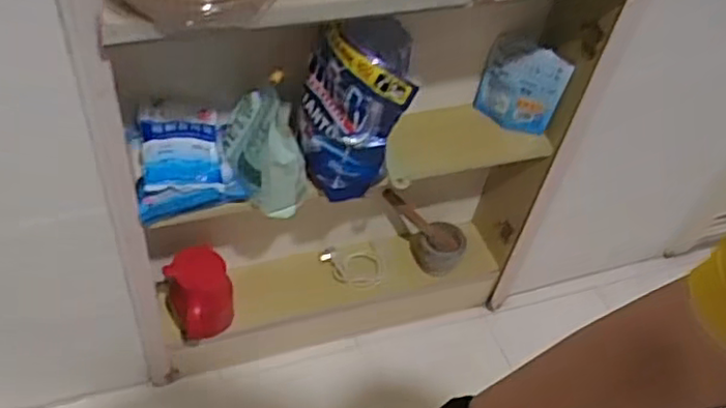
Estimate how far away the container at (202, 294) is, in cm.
127.1
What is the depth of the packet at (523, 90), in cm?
114.5
